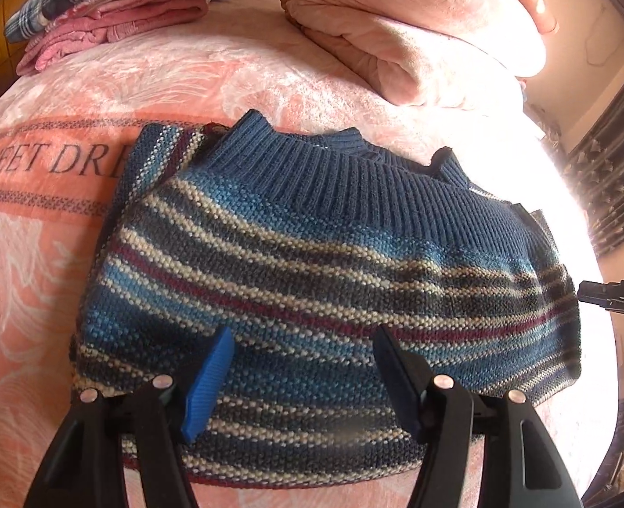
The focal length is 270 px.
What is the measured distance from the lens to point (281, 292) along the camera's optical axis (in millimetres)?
149

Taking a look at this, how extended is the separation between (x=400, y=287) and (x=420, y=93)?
0.33 meters

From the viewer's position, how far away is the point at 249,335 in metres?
0.13

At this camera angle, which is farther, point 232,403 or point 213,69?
point 213,69

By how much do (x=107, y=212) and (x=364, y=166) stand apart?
0.702 feet

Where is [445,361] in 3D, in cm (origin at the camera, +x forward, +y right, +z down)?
(14.8, 8.7, 6.8)

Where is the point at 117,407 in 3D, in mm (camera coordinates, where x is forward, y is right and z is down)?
(60, -63, 49)

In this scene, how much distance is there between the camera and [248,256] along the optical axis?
15.6 centimetres

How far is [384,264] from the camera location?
0.17m

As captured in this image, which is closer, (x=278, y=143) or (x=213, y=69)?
(x=278, y=143)

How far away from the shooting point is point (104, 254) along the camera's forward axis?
0.434 feet

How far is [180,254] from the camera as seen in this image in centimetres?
14.1

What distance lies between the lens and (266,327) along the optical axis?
0.14 meters

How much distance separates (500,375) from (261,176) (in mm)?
232

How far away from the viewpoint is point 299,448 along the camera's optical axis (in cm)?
11.1

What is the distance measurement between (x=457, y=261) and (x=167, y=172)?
8.99 inches

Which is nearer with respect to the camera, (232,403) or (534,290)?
(232,403)
